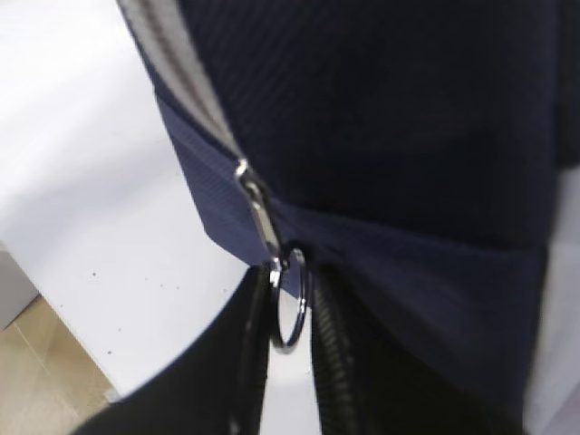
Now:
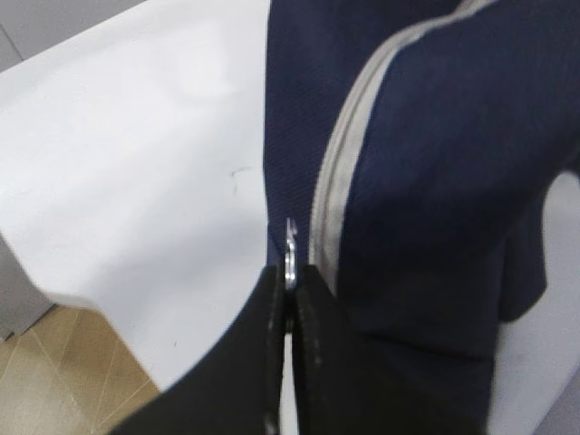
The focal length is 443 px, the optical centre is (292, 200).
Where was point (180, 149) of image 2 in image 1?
[114, 64]
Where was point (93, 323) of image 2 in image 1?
hidden
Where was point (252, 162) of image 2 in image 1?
hidden
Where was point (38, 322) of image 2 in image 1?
[21, 315]
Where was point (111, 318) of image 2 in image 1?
[15, 254]
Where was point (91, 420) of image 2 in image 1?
[80, 412]
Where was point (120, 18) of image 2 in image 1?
out of view
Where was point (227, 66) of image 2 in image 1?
out of view
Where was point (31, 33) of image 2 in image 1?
out of view
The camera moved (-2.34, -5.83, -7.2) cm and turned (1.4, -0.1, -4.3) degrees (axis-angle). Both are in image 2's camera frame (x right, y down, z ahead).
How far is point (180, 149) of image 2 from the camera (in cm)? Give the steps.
Match in image 1: (114, 64)
Lens distortion: small
Without the rotation = (114, 64) rotated by (-1.4, 0.1, 4.3) degrees = (126, 63)
Disparity in y = 63 - 149 = -86 px
Pixels from centre = 63 - 200 = -137 px
Depth = (focal length × move down - pixels from centre × move ahead) / disparity = (443 × (-5.83) - (-137) × (-7.2)) / (-86) = (-2582.69 - 986.4) / (-86) = -3569.09 / (-86) = 41.5 cm
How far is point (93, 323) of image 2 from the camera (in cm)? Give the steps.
Match in image 1: hidden, so can't triangulate
Estimated depth ≈ 111.8 cm
